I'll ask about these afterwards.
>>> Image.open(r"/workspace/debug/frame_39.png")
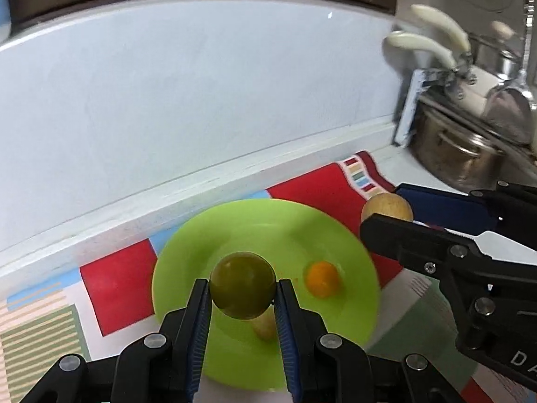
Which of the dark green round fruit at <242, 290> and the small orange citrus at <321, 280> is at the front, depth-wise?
The dark green round fruit

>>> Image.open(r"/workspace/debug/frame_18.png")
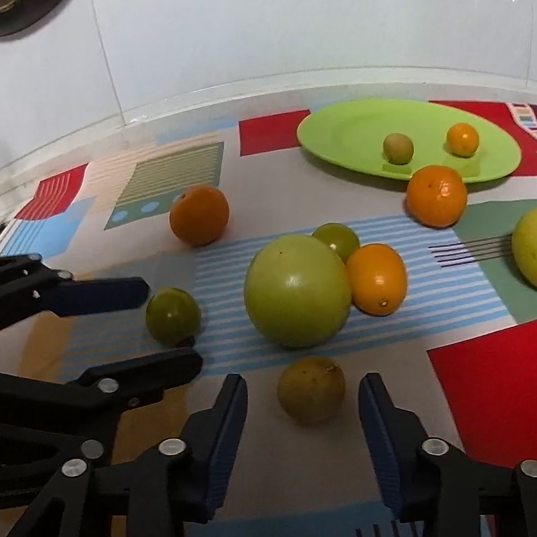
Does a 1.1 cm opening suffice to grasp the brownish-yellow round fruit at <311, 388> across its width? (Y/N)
N

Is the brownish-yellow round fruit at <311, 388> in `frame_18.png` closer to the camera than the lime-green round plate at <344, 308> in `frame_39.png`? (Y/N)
Y

